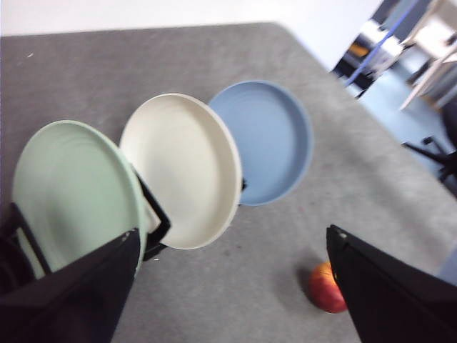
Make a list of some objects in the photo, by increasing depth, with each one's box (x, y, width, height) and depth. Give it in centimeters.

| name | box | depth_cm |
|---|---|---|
| white plate | [12, 121, 136, 156] | 37.4 |
| white plate | [120, 94, 121, 155] | 44.1 |
| red apple | [308, 262, 39, 51] | 48.0 |
| blue plate | [209, 81, 104, 125] | 52.2 |

